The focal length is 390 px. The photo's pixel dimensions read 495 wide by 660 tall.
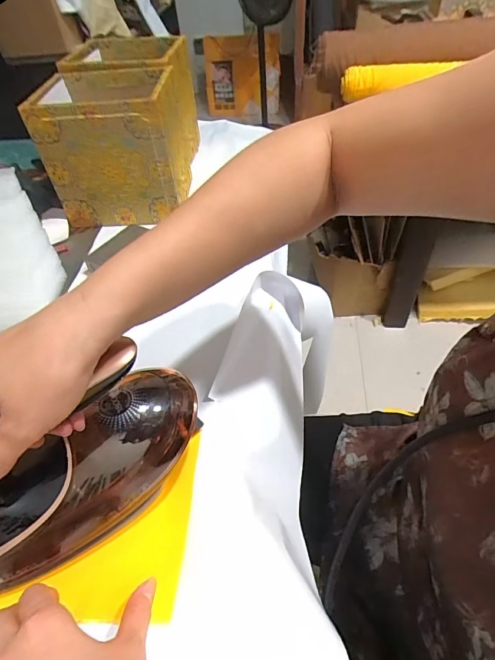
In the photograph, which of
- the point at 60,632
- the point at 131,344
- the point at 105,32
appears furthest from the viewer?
the point at 105,32

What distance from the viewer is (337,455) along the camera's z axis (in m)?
0.444

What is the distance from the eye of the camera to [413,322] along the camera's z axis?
139.8cm

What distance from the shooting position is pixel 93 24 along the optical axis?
1.180 meters

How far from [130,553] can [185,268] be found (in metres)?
0.231

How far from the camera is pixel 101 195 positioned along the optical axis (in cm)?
59.7

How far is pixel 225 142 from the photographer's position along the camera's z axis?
34.64 inches

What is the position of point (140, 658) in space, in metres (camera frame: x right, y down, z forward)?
(-0.061, 0.186, 0.221)

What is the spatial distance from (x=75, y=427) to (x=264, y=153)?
0.242m

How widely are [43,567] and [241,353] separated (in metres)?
0.256

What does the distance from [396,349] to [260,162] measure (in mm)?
1196

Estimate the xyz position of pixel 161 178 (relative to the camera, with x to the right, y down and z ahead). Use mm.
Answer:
(-128, -224, 578)

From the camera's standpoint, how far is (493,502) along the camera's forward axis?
190 millimetres

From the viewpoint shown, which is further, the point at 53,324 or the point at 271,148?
the point at 271,148

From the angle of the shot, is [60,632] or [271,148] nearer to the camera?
[60,632]

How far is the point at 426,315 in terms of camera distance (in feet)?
4.596

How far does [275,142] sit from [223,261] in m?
0.098

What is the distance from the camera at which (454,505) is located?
212 millimetres

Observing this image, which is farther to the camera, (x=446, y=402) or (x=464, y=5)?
(x=464, y=5)

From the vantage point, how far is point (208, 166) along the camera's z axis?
3.025 ft

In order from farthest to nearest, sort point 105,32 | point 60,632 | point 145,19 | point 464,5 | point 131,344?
1. point 145,19
2. point 105,32
3. point 464,5
4. point 131,344
5. point 60,632

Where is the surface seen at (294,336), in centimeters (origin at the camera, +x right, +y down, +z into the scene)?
(6.1, 0.8, 51.0)

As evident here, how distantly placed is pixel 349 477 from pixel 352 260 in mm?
931
